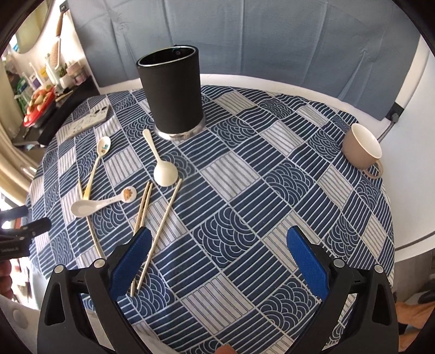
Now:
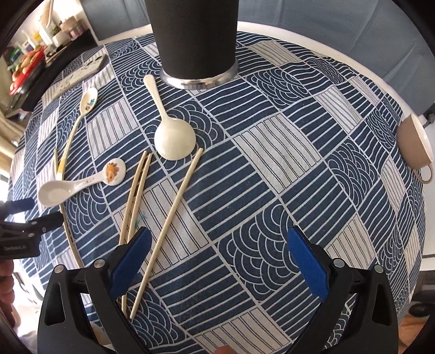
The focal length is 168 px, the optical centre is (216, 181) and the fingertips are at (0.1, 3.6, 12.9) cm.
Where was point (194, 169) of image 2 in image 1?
[177, 191]
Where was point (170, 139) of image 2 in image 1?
[163, 174]
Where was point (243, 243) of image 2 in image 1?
[207, 231]
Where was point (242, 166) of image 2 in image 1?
[205, 187]
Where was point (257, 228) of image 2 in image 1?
[215, 222]
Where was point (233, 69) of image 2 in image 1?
[202, 122]
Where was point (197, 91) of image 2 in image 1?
[178, 142]
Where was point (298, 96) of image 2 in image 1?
[246, 137]
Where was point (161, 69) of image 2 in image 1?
[154, 124]
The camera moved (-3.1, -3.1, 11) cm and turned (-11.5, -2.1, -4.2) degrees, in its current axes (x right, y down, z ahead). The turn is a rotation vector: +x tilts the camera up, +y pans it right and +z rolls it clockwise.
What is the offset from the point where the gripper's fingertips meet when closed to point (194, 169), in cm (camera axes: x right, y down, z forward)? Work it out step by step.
In image 1: (177, 191)
Lens distortion: small
Without the rotation = (177, 191) rotated by (11.5, 2.1, 4.2) degrees = (184, 155)
Parallax in y = 155 - 169 = -14 px
Pixels from centre = 155 - 181 = -26 px
Depth = (focal length * move down - pixels from centre * move ahead) / parallax = (168 * (-3.1) - (-26) * 11) / (-14) = (-520.8 - (-286)) / (-14) = -234.8 / (-14) = 16.8 cm
Right of the camera = (x - centre x) * depth / focal length = (194 - 216) * 16.8 / 168 = -2.2 cm
Down from the camera = (y - centre y) * depth / focal length = (169 - 181) * 16.8 / 168 = -1.2 cm
From the fingertips = (right, down, depth) - fingertips = (-2.2, -1.2, 16.8) - (0.1, 3.6, 12.9) = (-2.3, -4.8, 3.9) cm
Between the fingers? no
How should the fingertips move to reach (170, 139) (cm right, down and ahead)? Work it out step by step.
In image 1: (163, 174)
Lens distortion: small
Without the rotation = (163, 174) rotated by (11.5, 2.1, 4.2) degrees = (170, 136)
Parallax in y = 136 - 139 = -3 px, too small to triangulate
Depth ≈ 15.5 cm
Right of the camera ≈ -4.4 cm
Down from the camera ≈ -4.0 cm
From the fingertips = (right, down, depth) - fingertips = (-4.4, -4.0, 15.5) - (0.1, 3.6, 12.9) = (-4.5, -7.6, 2.6) cm
Between the fingers? no
